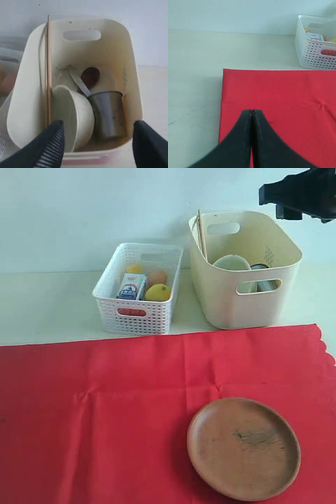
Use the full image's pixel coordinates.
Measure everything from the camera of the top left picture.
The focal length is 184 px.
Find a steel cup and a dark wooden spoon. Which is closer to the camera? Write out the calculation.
Steel cup: at (109, 113), depth: about 31.9 cm
Dark wooden spoon: at (90, 76), depth: about 41.2 cm
Comparison: 31.9 < 41.2
Closer to the camera: steel cup
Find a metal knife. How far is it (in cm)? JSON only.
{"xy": [79, 84], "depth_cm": 42.2}
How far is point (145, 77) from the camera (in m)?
0.434
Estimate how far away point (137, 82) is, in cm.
25.7
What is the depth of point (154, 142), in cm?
8.8
